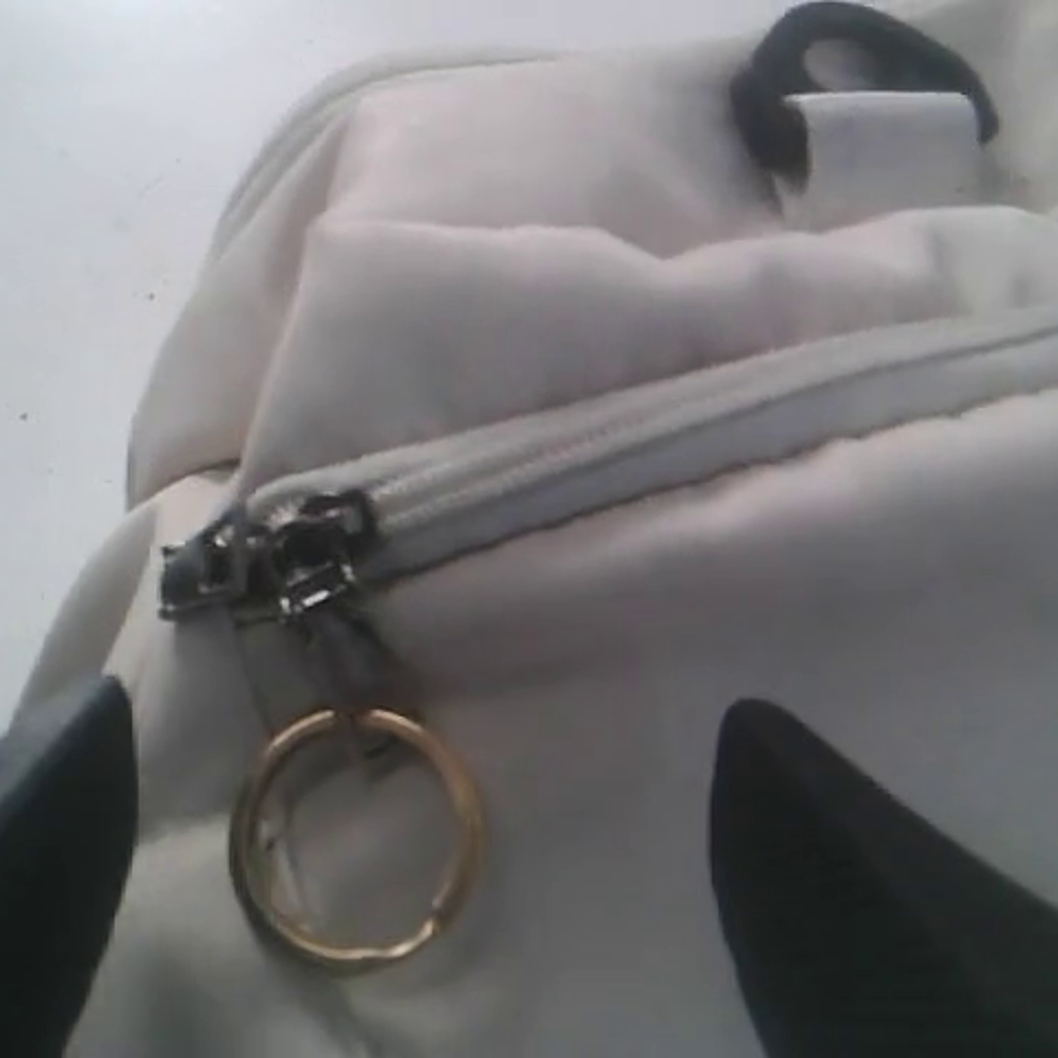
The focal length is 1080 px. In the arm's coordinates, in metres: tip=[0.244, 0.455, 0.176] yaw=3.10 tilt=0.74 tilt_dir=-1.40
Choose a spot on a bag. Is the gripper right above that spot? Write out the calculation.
Bag: pixel (635, 428)
Spot straight below the gripper: (533, 845)
Offset right in the image ≈ 0.025 m
Offset up in the image ≈ 0.040 m
Image right, in the arm's axes = (cos(yaw), sin(yaw)) = (cos(3.10), sin(3.10)) = (-0.999, 0.042)
Image up, in the arm's axes = (-sin(yaw), cos(yaw)) = (-0.042, -0.999)
Move = offset right × image right + offset up × image up = 0.025 × (-0.999, 0.042) + 0.040 × (-0.042, -0.999) = (-0.027, -0.039) m
Goal = tip + move = (0.244, 0.455) + (-0.027, -0.039) = (0.217, 0.416) m
Distance to move = √((-0.027)² + (-0.039)²) = 0.047 m
Lined up (within 0.02 m)? 0.047 ≥ 0.02, so no
